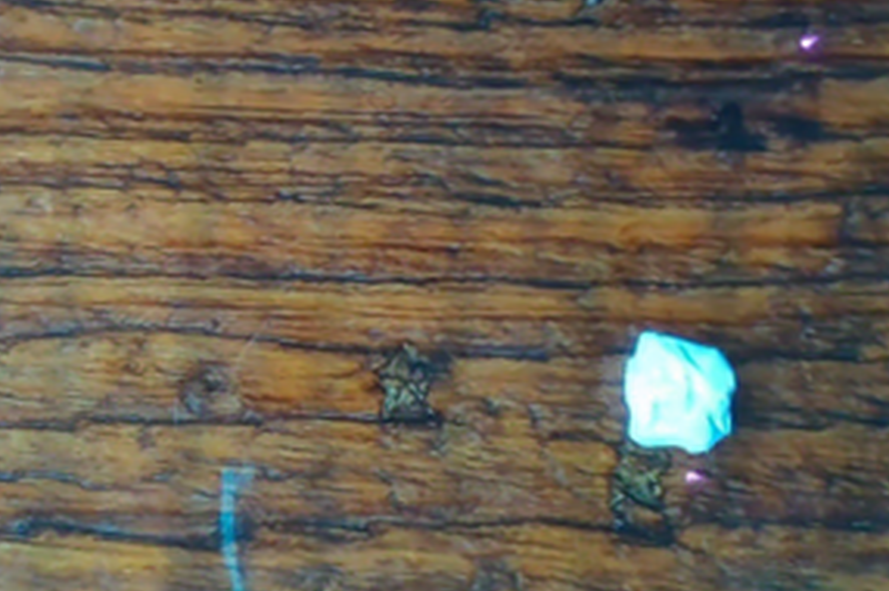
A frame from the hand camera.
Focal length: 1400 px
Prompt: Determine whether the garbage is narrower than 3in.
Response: Yes

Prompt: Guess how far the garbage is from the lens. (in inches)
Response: 16.8

